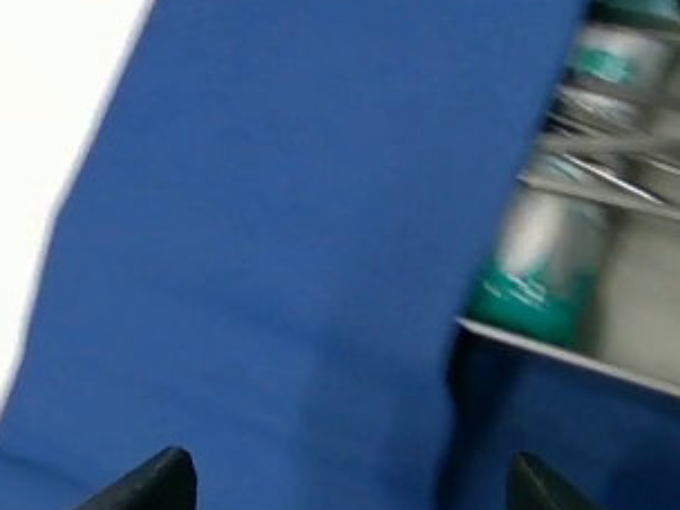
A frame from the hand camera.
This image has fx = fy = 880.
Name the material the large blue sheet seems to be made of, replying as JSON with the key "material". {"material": "fabric"}
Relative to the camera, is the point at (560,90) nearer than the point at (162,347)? Yes.
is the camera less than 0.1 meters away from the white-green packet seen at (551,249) No.
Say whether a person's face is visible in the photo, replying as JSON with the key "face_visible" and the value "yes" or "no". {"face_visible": "no"}
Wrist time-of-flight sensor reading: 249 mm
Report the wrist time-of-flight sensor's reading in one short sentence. The wrist time-of-flight sensor reads 249 mm.
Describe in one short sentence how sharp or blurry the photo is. The photo is rather blurry, with soft edges throughout.
